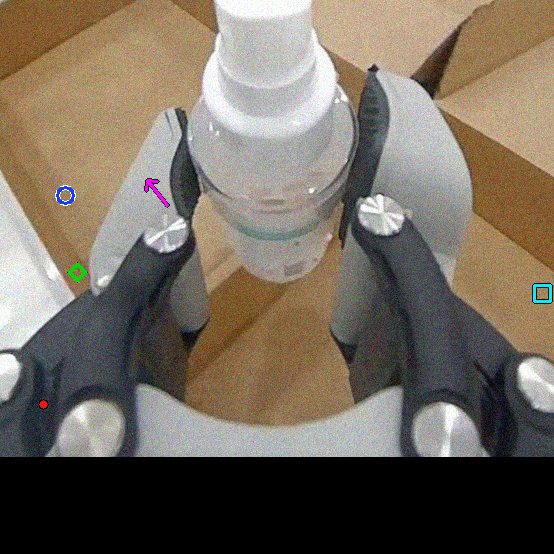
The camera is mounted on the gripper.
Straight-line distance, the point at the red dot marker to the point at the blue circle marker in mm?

305

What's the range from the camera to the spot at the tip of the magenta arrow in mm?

104

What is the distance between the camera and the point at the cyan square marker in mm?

280

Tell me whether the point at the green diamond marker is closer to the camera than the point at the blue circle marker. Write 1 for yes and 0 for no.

1

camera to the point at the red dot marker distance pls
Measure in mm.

77

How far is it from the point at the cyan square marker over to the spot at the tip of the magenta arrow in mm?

257

